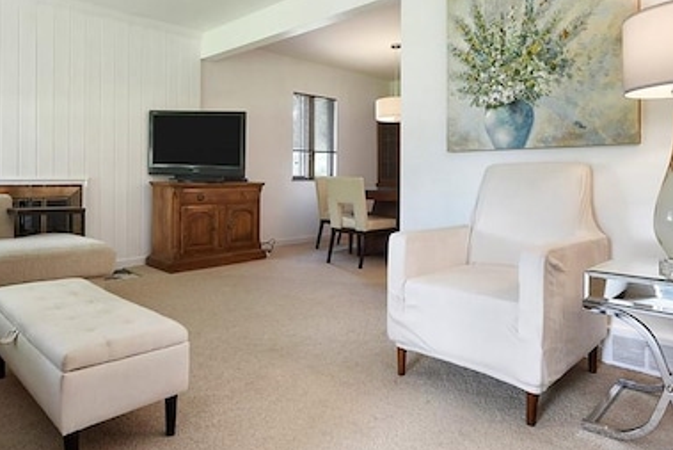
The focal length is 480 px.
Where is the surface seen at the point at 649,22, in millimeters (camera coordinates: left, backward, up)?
(-1061, -1564, 690)

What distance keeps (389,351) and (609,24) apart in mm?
1828

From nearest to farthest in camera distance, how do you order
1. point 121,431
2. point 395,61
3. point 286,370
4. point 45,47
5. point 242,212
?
1. point 121,431
2. point 286,370
3. point 45,47
4. point 242,212
5. point 395,61

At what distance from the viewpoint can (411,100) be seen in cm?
294

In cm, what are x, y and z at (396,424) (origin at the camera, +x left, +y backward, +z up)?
(-21, -175, -67)

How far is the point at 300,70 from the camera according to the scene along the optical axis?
577 cm

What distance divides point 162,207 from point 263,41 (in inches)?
68.4

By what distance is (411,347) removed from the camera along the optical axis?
2.06 meters

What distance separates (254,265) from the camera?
4.49 m

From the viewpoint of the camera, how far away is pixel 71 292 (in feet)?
6.33

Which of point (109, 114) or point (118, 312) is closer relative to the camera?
point (118, 312)

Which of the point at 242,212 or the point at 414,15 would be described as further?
the point at 242,212

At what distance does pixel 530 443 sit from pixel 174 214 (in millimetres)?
3345

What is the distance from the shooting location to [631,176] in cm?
213

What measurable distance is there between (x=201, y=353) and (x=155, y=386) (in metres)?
0.83

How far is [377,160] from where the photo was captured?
695cm

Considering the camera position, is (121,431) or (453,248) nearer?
(121,431)

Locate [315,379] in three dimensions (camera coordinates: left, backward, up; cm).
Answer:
(9, -210, -63)

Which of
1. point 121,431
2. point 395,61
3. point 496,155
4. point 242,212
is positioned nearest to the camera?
point 121,431

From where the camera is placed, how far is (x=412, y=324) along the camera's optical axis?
79.9 inches

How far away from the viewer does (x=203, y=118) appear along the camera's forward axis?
446 cm

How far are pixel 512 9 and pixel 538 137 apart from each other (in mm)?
688

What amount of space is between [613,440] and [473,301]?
0.59 meters
